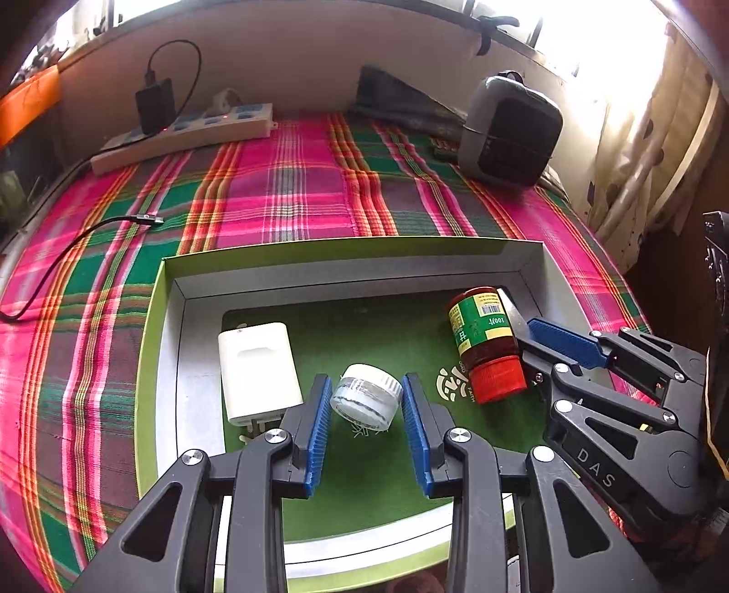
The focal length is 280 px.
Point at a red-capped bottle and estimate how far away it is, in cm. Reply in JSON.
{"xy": [487, 345], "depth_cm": 12.4}
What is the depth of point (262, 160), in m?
0.234
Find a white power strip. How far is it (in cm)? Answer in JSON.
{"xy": [246, 122], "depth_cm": 24.4}
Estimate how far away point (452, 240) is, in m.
0.152
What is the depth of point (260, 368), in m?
0.108
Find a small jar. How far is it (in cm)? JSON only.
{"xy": [365, 398], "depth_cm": 10.3}
